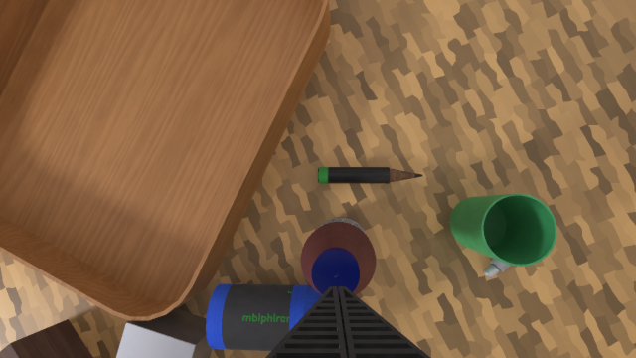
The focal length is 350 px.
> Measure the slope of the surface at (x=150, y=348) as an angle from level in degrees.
approximately 0°
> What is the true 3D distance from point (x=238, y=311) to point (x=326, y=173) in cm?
approximately 16.1 centimetres
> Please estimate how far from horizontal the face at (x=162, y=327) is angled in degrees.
approximately 90°
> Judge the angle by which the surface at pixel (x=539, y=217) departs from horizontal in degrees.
approximately 89°
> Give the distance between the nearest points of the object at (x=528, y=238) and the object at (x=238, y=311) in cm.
approximately 12.9 centimetres
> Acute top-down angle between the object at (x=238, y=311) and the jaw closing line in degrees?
approximately 0°
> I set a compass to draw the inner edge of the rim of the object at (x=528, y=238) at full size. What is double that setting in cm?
approximately 5.5 centimetres
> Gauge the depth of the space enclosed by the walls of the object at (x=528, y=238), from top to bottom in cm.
approximately 8.3 centimetres
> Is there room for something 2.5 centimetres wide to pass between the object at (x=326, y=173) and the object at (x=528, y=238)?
yes
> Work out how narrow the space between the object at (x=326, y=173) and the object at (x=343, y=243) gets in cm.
approximately 3.6 centimetres
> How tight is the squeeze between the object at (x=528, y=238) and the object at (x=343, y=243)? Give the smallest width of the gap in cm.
approximately 8.8 centimetres
